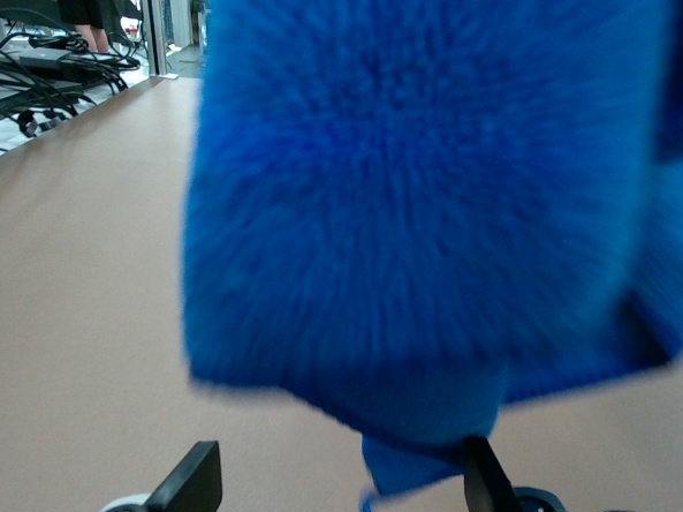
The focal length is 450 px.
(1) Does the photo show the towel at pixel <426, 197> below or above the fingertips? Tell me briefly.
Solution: In the photo, the towel at pixel <426, 197> is above the fingertips.
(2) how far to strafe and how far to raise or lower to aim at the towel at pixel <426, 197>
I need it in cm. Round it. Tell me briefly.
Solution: It needs 2 cm to the right and 8 cm up.
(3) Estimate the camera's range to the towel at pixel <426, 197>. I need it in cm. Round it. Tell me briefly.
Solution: The towel at pixel <426, 197> sits about 8 cm away.
